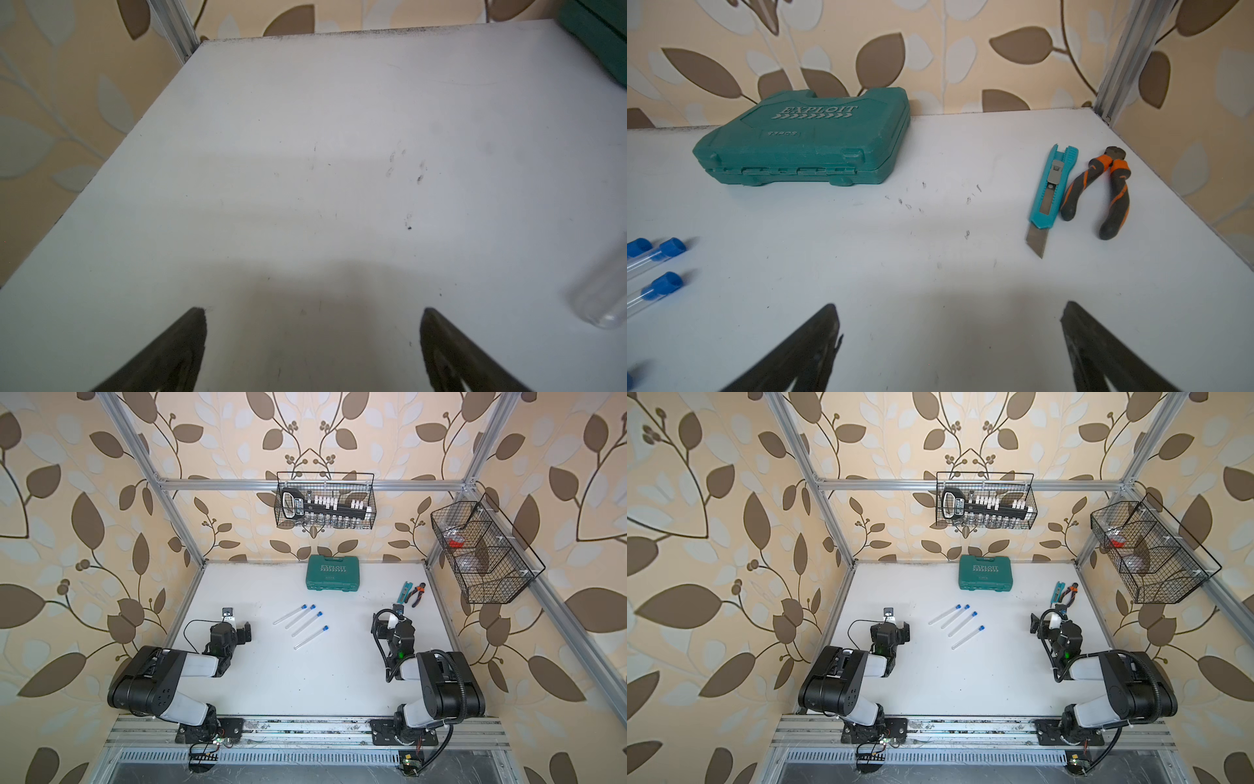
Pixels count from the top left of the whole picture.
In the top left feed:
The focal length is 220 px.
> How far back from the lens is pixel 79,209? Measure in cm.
It's roughly 20.1 centimetres from the lens.
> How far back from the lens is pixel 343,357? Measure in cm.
It's roughly 12.2 centimetres from the lens.
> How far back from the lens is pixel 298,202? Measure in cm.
It's roughly 18.0 centimetres from the lens.
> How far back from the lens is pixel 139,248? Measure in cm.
It's roughly 17.3 centimetres from the lens.
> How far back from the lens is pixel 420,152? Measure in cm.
It's roughly 19.5 centimetres from the lens.
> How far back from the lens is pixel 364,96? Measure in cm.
It's roughly 24.7 centimetres from the lens.
